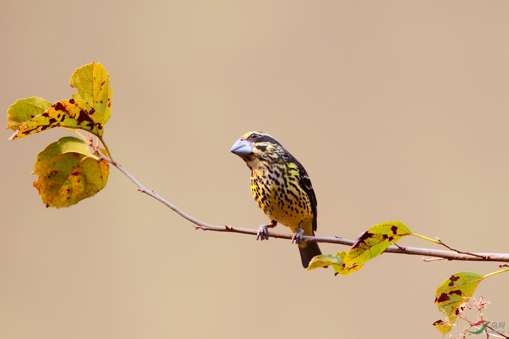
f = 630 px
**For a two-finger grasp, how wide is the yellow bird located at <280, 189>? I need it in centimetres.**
7.7 cm

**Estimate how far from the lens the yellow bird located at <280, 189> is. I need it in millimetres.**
833 mm

